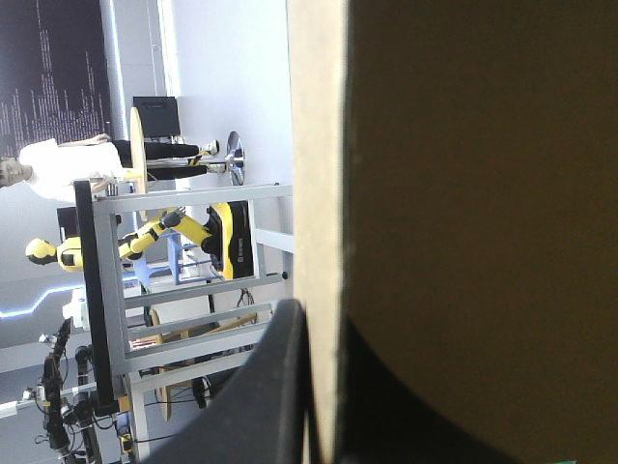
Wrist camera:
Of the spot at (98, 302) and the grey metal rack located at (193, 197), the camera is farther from the grey metal rack located at (193, 197).
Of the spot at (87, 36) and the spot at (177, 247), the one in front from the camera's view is the spot at (177, 247).
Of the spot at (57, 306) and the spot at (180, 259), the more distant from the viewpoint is the spot at (57, 306).
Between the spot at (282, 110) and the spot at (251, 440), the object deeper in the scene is the spot at (282, 110).
